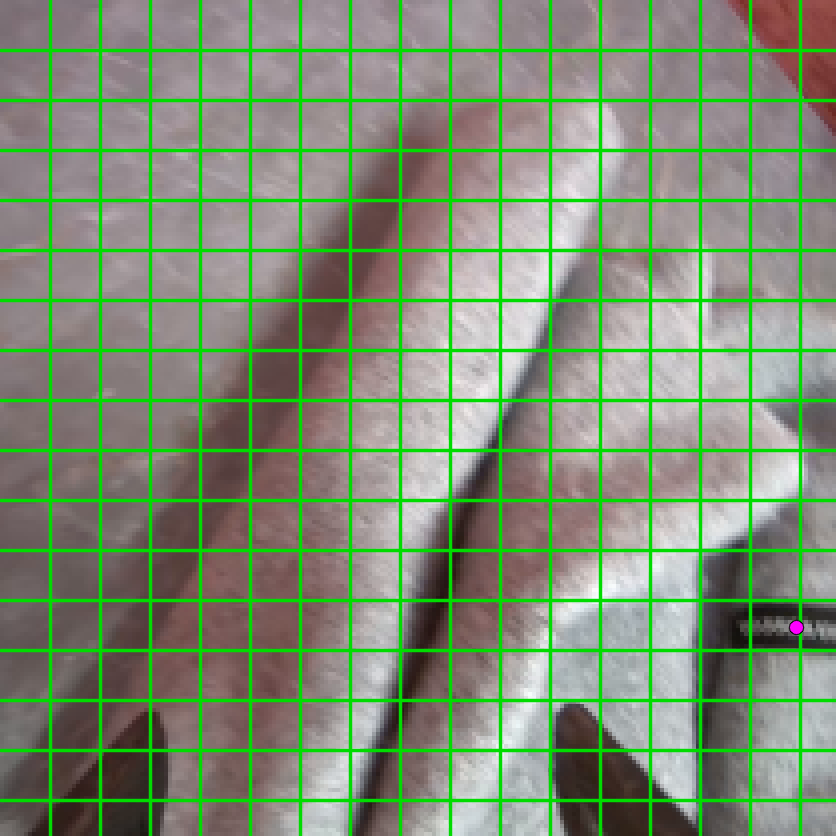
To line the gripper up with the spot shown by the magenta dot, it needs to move 0.174 metres right.
